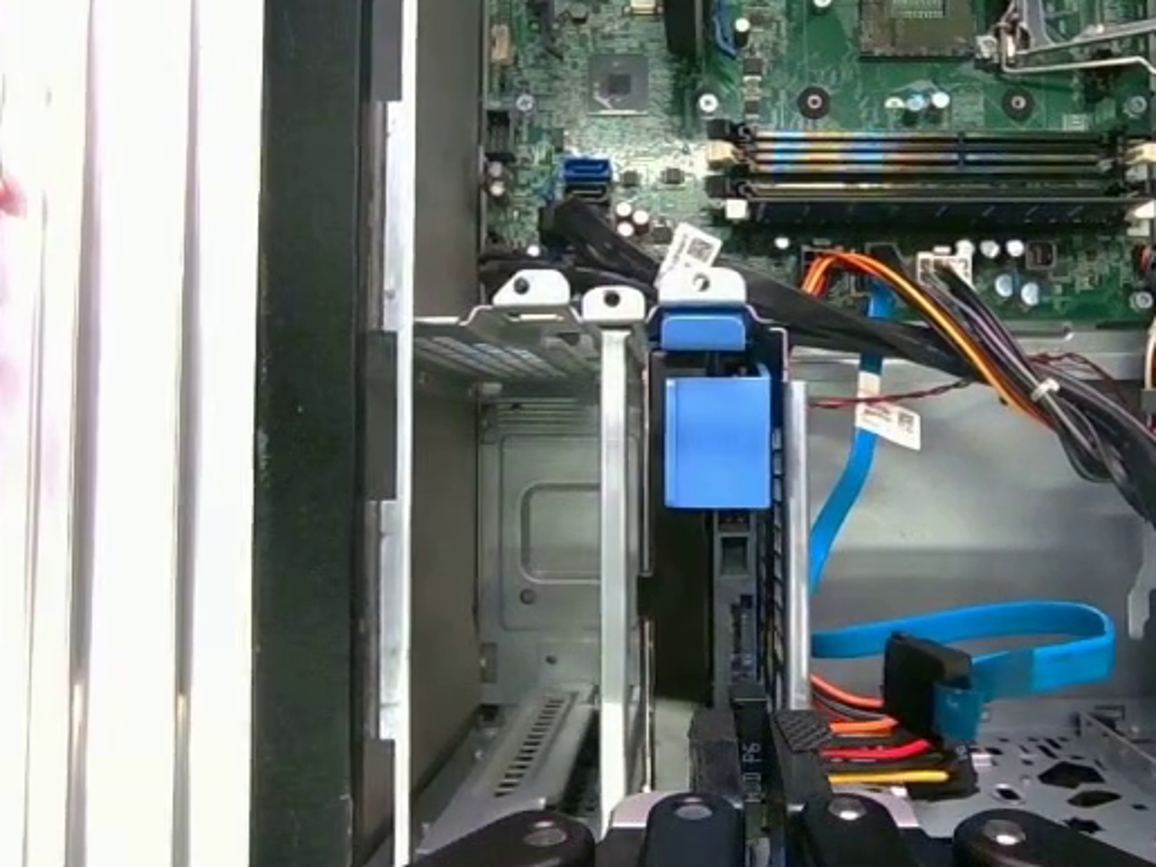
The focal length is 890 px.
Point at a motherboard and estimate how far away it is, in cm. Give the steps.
Pixel: (750, 50)
Endpoints: (488, 92), (1150, 92)
Size in pixels = 1150 - 488 = 662 px
Physical size ≈ 24.5 cm
Depth = focal length × physical size / size in pixels = 890 × 24.5 / 662 = 32.9 cm
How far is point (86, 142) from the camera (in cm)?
34.3
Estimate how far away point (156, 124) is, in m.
0.344
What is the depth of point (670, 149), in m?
0.325
